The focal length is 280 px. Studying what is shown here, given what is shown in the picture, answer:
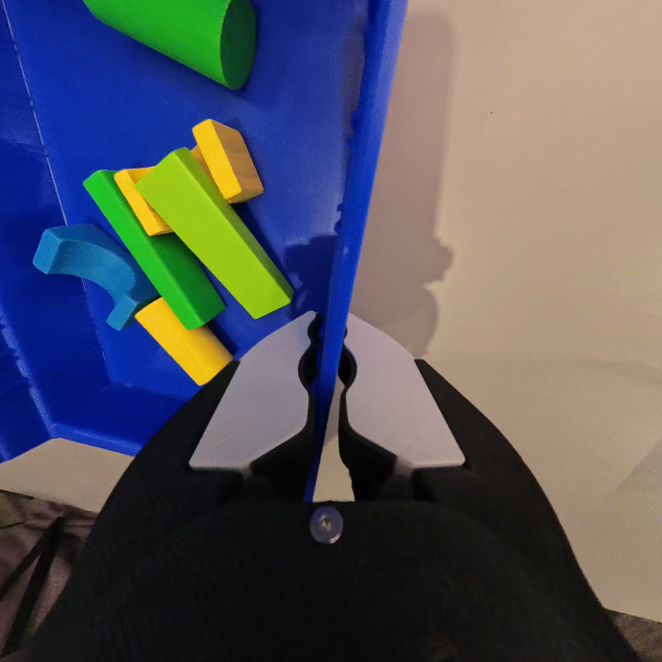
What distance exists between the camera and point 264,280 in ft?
0.49

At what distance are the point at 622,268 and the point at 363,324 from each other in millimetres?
148

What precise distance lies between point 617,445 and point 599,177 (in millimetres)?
185

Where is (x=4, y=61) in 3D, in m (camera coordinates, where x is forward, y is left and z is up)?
(0.140, 0.165, 0.136)

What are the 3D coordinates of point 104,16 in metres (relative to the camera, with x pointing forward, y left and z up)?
(0.111, 0.091, 0.126)

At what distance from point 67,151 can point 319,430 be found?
0.21 meters

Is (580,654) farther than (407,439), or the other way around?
(407,439)

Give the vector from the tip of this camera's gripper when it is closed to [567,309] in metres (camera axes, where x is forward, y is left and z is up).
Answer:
(0.016, -0.139, 0.006)

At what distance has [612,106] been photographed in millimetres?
121

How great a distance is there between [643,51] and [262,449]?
0.21 meters

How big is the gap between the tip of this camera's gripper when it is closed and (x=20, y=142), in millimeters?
195

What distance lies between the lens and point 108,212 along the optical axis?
144 millimetres

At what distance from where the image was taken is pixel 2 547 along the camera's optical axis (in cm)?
41.9

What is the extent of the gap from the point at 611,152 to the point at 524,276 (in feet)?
0.20

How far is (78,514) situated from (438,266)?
642 mm

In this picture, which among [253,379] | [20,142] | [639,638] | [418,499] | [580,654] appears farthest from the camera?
[639,638]

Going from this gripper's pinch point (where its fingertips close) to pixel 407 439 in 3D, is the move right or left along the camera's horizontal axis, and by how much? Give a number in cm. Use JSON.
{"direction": "right", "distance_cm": 2.1}

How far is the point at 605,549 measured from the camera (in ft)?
0.87

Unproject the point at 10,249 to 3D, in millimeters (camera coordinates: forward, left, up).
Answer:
(158, 183, 46)

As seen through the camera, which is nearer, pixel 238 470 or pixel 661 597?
pixel 238 470

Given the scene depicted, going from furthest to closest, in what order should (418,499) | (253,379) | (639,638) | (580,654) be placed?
(639,638) > (253,379) > (418,499) > (580,654)

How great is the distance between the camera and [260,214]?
0.16 meters

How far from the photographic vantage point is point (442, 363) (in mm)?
190

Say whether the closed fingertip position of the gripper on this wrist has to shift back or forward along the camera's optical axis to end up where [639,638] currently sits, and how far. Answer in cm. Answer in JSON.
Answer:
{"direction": "forward", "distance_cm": 136.3}

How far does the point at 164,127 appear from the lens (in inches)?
5.81

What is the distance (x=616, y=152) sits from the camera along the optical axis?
0.13 m

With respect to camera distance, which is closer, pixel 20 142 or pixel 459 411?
pixel 459 411
